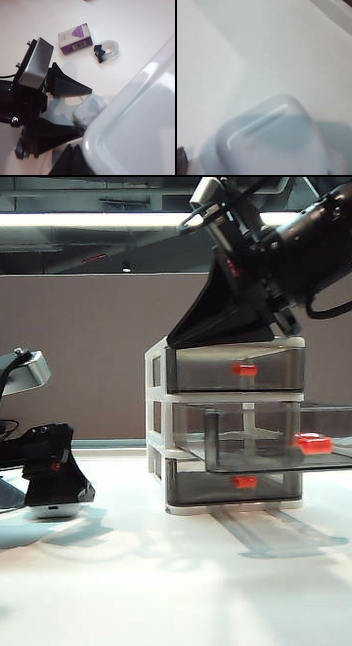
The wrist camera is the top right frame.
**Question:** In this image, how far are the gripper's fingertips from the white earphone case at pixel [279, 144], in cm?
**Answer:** ~0.6 cm

